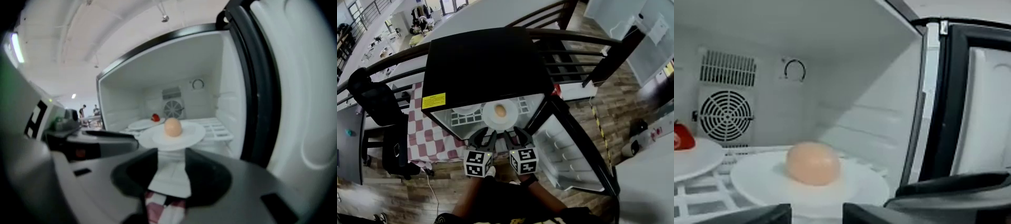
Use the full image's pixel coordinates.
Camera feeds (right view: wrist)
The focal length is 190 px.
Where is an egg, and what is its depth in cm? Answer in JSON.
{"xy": [813, 162], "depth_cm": 17.4}
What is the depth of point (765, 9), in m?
0.19
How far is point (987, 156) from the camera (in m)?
0.19
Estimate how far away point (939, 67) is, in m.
0.21
